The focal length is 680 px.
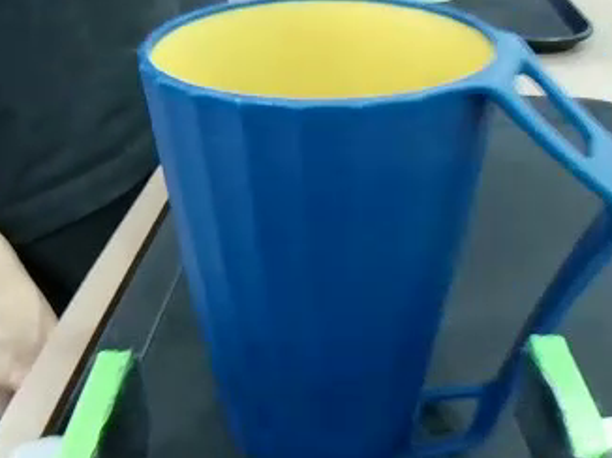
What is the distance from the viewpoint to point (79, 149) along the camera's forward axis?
0.367m

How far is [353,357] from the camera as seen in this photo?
151 millimetres

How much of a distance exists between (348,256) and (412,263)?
0.015 meters

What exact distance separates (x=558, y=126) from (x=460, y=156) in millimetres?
264

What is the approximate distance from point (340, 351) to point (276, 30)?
8.2 centimetres

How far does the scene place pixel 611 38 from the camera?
20.37 inches

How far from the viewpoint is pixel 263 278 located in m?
0.138

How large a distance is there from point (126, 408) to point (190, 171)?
0.048 m

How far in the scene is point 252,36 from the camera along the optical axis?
16.8 cm

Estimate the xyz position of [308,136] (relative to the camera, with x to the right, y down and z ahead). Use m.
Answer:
(0.000, -0.016, 0.115)

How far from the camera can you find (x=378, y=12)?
0.165 metres

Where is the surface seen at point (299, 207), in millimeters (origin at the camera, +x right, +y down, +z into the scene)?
(-1, -4, 124)

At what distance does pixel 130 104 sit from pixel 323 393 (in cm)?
27.5

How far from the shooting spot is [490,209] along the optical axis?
0.298 metres

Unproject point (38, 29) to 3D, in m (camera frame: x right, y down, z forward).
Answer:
(-0.140, -0.101, 0.324)

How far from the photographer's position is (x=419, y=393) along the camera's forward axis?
0.576ft

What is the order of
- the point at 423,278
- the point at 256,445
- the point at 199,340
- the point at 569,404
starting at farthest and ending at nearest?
the point at 199,340, the point at 256,445, the point at 423,278, the point at 569,404

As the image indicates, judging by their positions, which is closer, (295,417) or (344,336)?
(344,336)

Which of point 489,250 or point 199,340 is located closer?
point 199,340

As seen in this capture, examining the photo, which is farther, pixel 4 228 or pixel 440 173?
pixel 4 228

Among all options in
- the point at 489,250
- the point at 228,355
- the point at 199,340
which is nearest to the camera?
the point at 228,355

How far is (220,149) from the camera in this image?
0.122 meters

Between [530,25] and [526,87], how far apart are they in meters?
0.148
